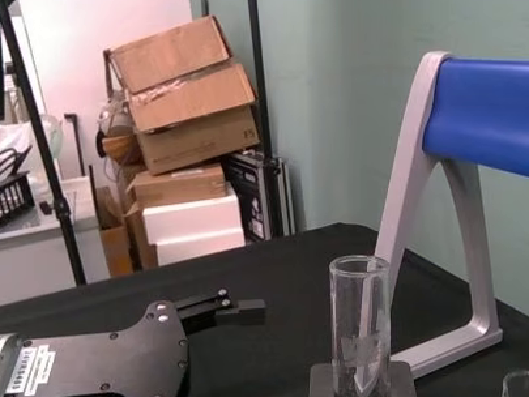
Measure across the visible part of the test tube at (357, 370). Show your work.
Actual span ~ 1.7 cm
Opposite edges: (333, 371), (389, 369)
Span in the image = sqrt((389 - 333)**2 + (371 - 369)**2) = 56 px
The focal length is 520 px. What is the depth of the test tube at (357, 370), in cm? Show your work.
Distance from the camera = focal length * actual span / span in the image = 520 * 1.7 / 56 = 15.8 cm
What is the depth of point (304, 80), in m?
1.525
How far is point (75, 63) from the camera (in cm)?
237.0
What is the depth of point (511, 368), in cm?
45.9
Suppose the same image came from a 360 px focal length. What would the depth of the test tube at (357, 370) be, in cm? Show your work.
Distance from the camera = focal length * actual span / span in the image = 360 * 1.7 / 56 = 10.9 cm
